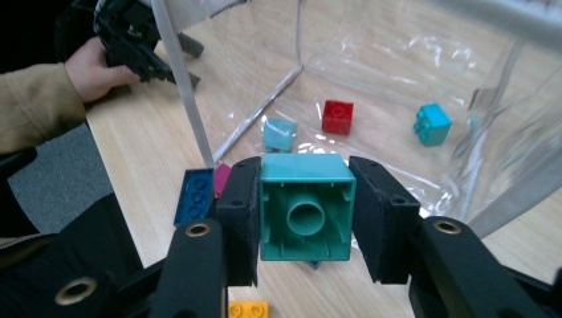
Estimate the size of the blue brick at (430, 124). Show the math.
True span ≈ 4.0 cm
Opposite edges: (419, 110), (443, 140)
Span in pixels = √((443 − 419)² + (140 − 110)²) = 38 px
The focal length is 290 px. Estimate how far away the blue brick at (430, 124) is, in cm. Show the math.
Distance from the camera = focal length × true span ÷ span in pixels = 290 × 4.0 ÷ 38 = 30.5 cm
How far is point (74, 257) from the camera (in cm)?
33.6
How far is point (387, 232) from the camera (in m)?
0.075
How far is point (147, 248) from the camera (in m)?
0.271
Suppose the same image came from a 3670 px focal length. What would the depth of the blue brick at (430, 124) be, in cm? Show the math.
Distance from the camera = focal length × true span ÷ span in pixels = 3670 × 4.0 ÷ 38 = 386.3 cm
